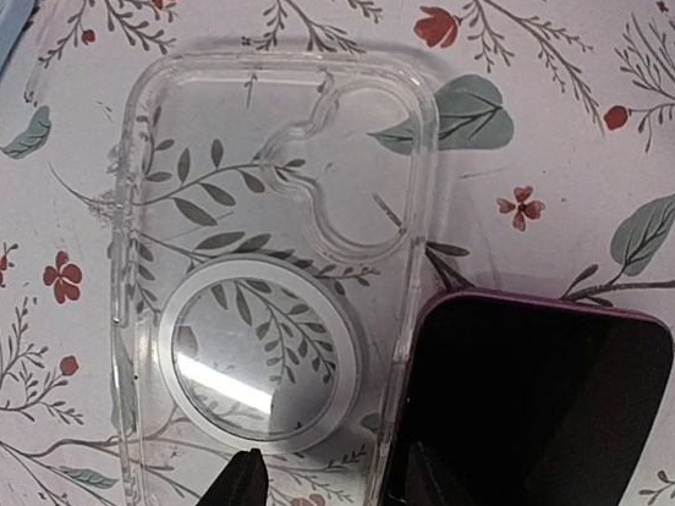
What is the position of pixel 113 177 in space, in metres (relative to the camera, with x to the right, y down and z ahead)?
(-0.063, -0.021, 0.105)

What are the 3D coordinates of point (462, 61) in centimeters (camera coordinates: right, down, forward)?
(3.1, -4.7, 9.2)

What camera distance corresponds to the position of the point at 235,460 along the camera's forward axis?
85 millimetres

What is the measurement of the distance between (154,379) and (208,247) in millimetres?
43

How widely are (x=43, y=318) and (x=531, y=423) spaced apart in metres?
0.147

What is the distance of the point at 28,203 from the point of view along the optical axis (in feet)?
0.360

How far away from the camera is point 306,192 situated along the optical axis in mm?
99

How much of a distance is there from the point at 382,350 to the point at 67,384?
10.3cm

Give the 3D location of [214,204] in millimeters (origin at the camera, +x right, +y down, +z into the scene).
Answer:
(-31, -12, 102)

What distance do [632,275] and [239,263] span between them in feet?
0.340

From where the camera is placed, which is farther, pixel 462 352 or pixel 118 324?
pixel 118 324

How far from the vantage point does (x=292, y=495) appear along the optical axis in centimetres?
10.7

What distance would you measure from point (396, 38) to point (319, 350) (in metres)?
0.080

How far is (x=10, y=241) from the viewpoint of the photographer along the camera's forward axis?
0.368 ft

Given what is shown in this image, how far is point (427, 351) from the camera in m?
0.090

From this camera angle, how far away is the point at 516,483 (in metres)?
0.090

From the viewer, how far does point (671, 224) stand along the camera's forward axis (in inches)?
3.48

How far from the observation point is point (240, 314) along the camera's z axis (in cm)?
10.4

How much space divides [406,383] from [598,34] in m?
0.104
